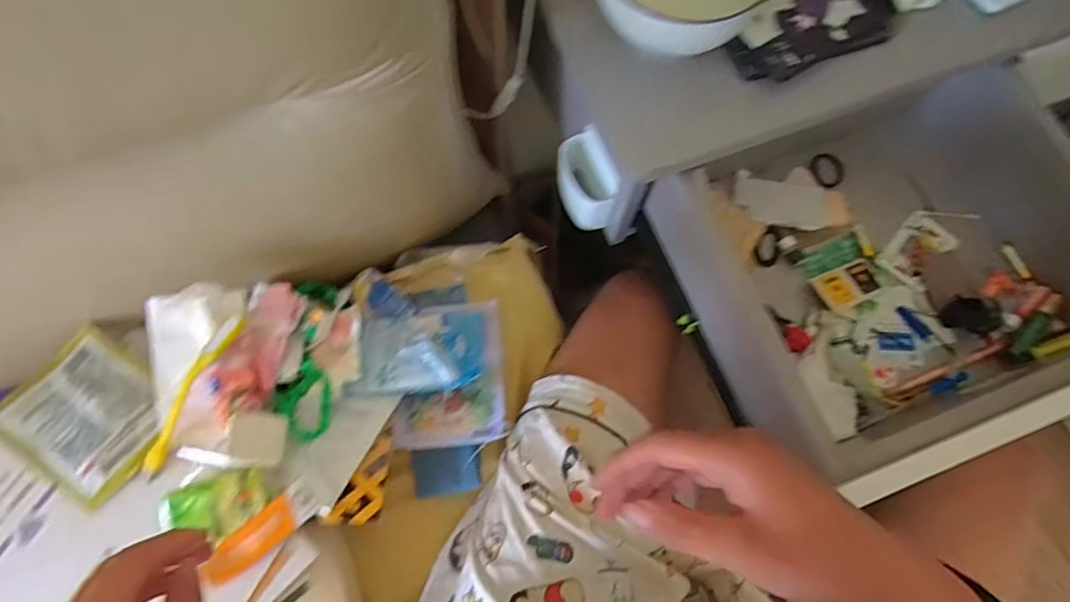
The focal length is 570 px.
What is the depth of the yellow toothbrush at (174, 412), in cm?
51.1
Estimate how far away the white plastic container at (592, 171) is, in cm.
63.8
